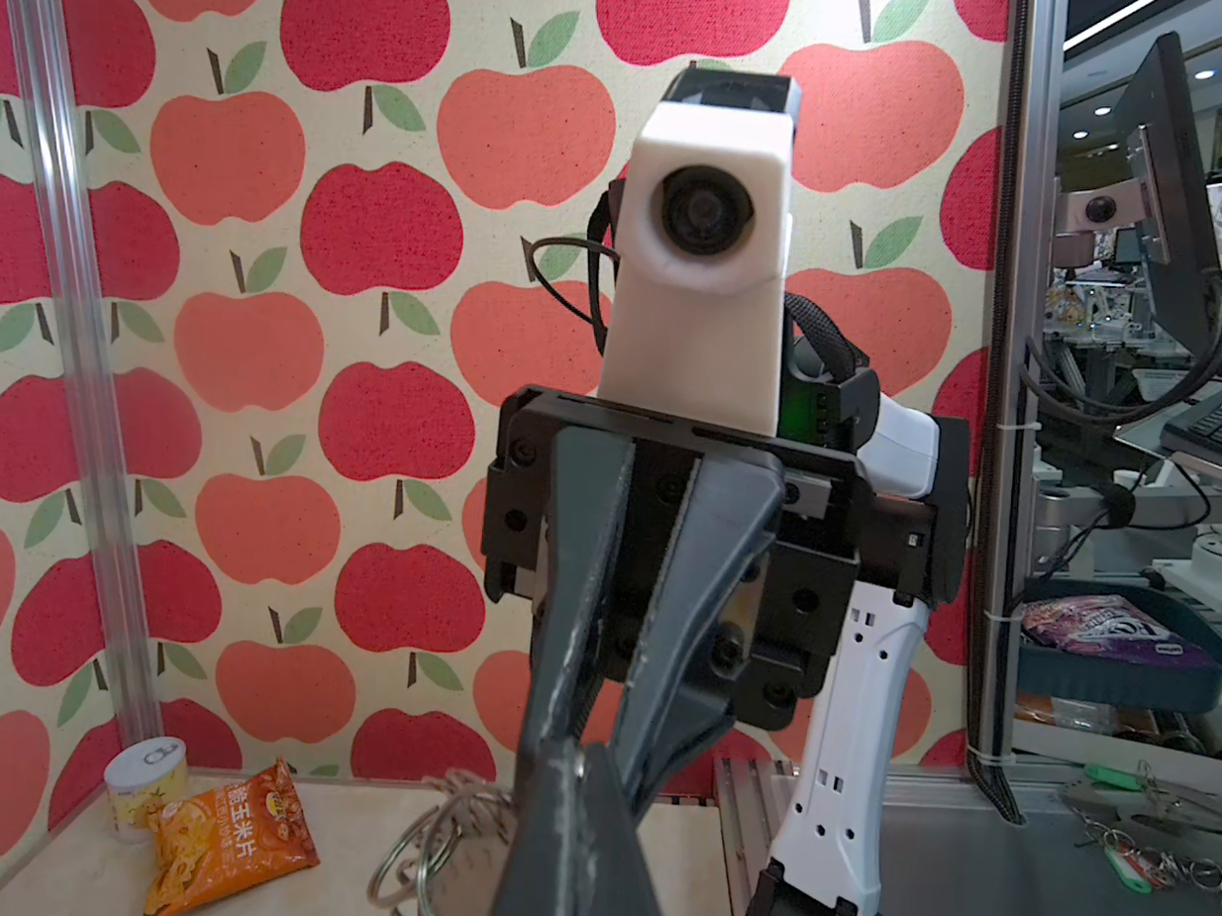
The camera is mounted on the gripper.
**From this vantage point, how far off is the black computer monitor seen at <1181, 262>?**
It's roughly 0.518 m from the lens.

